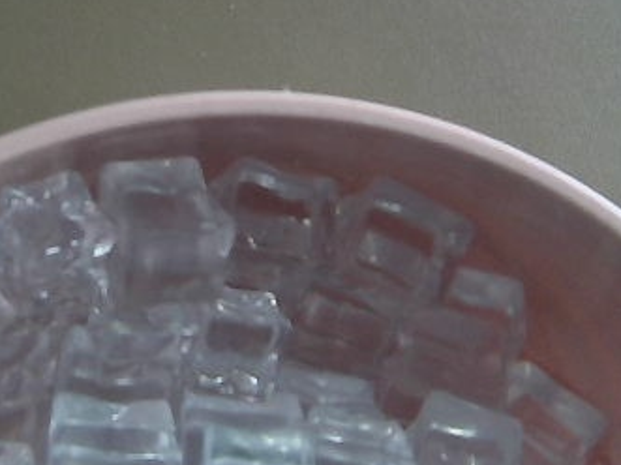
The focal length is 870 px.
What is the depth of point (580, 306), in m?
0.168
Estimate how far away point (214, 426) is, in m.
0.172
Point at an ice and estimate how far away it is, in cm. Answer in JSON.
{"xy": [175, 231], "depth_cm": 17.4}
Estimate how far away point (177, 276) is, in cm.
17.5
